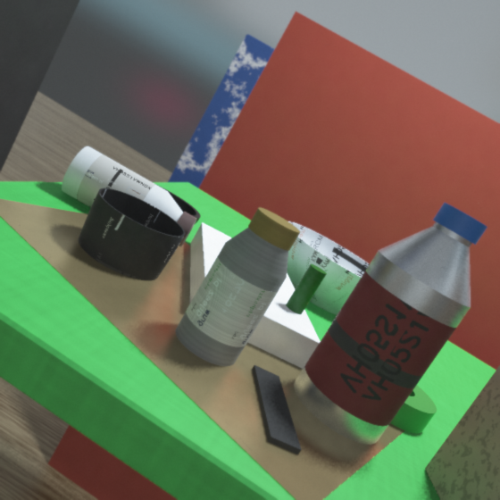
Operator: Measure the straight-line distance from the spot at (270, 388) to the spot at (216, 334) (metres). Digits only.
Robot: 0.049
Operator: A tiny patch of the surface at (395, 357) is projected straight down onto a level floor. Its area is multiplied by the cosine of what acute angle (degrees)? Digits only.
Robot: 90
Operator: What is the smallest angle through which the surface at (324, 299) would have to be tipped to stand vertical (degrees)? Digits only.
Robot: 40
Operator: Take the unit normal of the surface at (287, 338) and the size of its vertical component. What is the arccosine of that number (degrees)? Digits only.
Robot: 90
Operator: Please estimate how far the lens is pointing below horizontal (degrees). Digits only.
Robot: 12
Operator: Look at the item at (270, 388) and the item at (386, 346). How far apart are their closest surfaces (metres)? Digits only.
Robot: 0.014
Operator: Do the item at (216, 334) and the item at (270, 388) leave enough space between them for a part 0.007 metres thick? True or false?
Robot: True.
